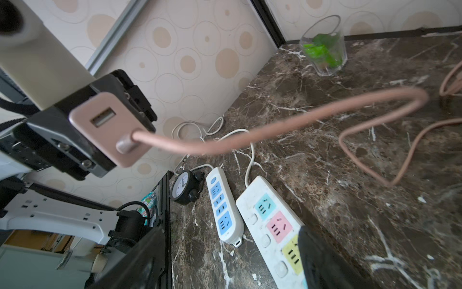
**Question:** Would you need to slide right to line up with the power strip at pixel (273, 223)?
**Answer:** Yes.

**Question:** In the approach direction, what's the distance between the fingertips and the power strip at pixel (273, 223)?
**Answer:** 121 mm.

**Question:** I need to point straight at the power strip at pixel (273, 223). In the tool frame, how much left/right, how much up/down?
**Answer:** 70 mm right, 140 mm down.

